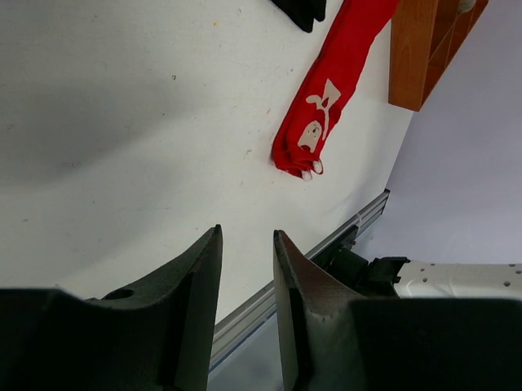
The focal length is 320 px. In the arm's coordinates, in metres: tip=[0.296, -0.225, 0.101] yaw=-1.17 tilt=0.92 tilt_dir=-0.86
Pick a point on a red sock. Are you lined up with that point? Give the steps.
Red sock: pixel (329, 85)
Spot straight below the gripper: (135, 169)
Error right in the picture ≈ 0.208 m
Error up in the picture ≈ 0.005 m
Picture right, in the arm's axes = (cos(yaw), sin(yaw)) = (cos(-1.17), sin(-1.17)) = (0.390, -0.921)
Picture up, in the arm's axes = (-sin(yaw), cos(yaw)) = (0.921, 0.390)
Move = error right × picture right + error up × picture up = 0.208 × (0.390, -0.921) + 0.005 × (0.921, 0.390) = (0.086, -0.190) m
Goal = tip + move = (0.296, -0.225) + (0.086, -0.190) = (0.382, -0.415) m
Distance to move = √(0.086² + (-0.190)²) = 0.209 m
Lined up (within 0.02 m)? 0.209 ≥ 0.02, so no
